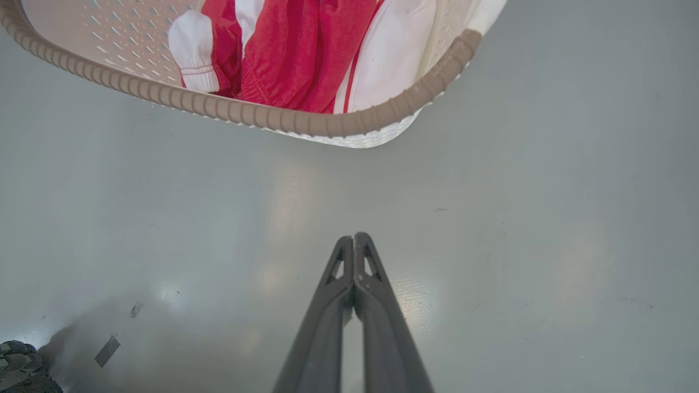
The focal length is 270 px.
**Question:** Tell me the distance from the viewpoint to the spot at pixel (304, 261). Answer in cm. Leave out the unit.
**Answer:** 27.0

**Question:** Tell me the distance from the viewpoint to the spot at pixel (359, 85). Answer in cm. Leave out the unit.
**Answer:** 21.4

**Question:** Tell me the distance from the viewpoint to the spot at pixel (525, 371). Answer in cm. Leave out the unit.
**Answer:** 24.2

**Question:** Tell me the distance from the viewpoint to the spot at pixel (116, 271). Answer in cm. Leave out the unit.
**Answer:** 30.7

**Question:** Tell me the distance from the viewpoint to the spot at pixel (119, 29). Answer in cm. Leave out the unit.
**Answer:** 20.6

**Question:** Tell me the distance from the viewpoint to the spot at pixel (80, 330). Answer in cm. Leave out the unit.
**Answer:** 32.3

